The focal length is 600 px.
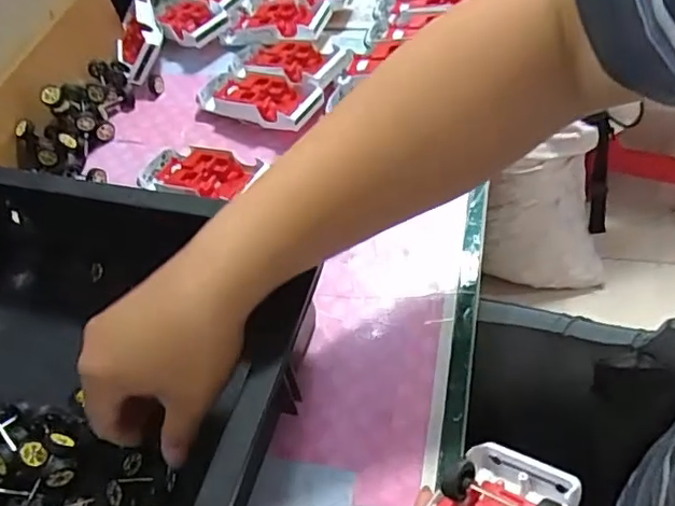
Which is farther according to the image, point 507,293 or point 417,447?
point 507,293

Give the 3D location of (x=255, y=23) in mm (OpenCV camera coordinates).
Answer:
(-89, -249, 653)

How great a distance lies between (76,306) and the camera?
482mm

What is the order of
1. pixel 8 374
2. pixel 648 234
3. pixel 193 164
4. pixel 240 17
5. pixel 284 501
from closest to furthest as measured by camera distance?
1. pixel 284 501
2. pixel 8 374
3. pixel 193 164
4. pixel 240 17
5. pixel 648 234

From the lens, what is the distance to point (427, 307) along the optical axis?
1.460 feet

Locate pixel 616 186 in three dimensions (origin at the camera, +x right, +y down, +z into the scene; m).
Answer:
(0.609, -0.145, 1.315)

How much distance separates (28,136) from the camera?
1.840 feet

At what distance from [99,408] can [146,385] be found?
0.035 meters

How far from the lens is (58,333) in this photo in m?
0.475

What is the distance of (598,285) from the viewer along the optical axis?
4.078 ft

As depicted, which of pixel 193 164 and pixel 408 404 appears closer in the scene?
pixel 408 404

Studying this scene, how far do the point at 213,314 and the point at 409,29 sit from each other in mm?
414

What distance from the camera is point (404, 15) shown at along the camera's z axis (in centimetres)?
63.7

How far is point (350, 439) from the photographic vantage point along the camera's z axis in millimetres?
394

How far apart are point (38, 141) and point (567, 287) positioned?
1.038 metres

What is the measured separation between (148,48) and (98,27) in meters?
0.114

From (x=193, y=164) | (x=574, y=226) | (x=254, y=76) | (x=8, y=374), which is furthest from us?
(x=574, y=226)

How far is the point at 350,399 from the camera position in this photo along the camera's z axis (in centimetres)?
41.1

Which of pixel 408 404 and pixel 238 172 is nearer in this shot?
pixel 408 404

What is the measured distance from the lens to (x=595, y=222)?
1.192m

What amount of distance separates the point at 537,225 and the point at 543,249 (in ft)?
0.228

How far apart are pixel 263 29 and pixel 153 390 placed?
44.4 centimetres

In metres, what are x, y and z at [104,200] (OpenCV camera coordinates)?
(-0.163, -0.037, 0.423)
